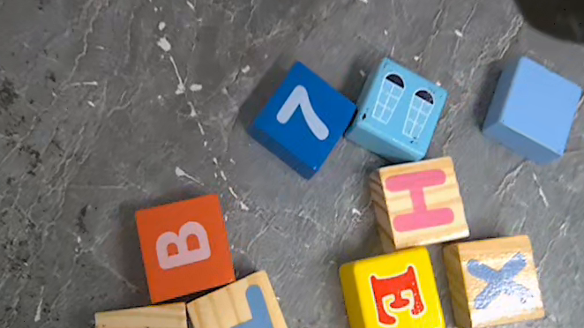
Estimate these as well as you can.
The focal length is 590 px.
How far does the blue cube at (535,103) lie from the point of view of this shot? 24 centimetres
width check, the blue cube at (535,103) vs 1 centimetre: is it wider Yes
